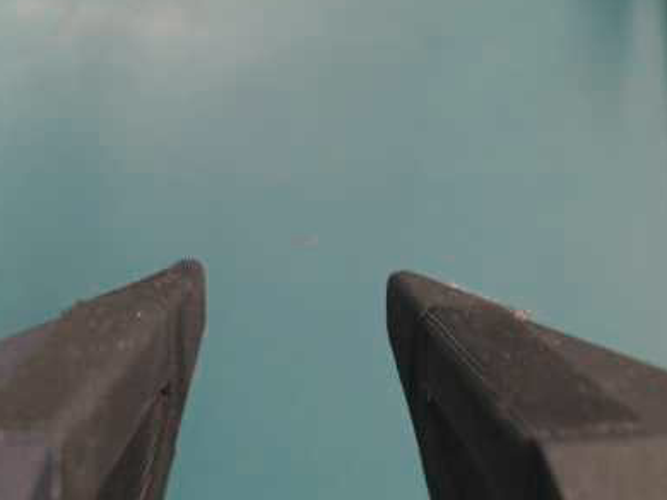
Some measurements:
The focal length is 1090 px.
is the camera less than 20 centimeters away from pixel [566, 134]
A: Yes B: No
B: No
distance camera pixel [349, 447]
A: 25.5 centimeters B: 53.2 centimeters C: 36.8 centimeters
A: 25.5 centimeters
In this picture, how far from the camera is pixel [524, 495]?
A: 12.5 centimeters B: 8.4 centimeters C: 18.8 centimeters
B: 8.4 centimeters
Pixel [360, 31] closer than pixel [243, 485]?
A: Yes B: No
B: No
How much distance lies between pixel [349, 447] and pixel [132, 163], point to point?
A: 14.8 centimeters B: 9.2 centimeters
B: 9.2 centimeters
